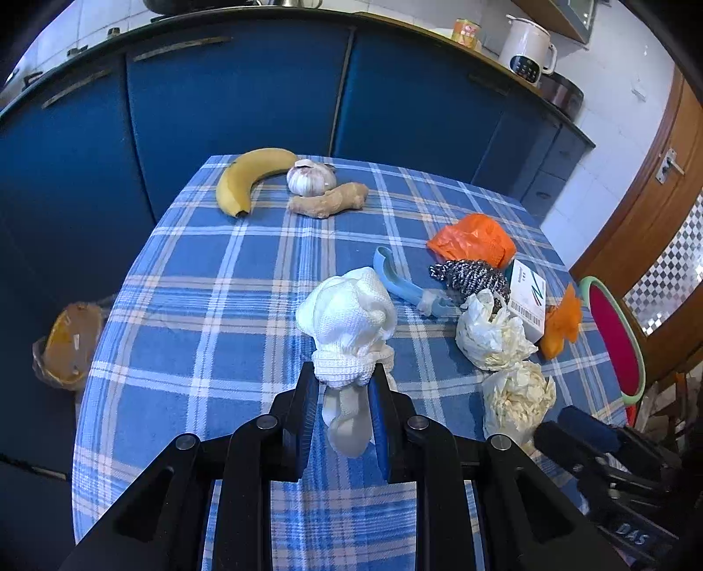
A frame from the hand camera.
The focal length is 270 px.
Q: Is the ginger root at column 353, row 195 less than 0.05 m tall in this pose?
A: yes
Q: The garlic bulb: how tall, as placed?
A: about 0.035 m
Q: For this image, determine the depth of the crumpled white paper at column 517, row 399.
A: about 0.134 m
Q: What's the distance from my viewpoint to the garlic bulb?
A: about 0.266 m
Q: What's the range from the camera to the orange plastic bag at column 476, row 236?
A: about 0.232 m
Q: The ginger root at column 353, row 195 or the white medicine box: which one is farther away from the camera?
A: the ginger root
